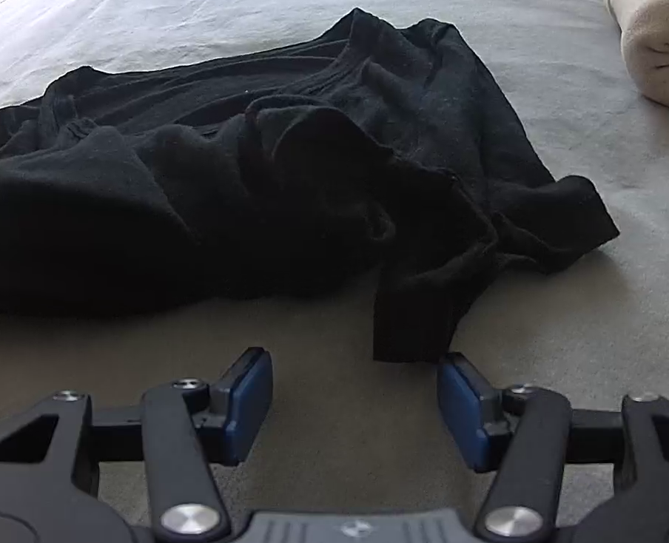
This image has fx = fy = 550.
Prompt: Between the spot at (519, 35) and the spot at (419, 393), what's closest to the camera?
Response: the spot at (419, 393)

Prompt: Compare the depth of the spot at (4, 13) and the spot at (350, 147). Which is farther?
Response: the spot at (4, 13)

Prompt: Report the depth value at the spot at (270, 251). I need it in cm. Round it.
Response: 18 centimeters

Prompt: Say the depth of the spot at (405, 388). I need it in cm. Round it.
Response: 16 centimeters

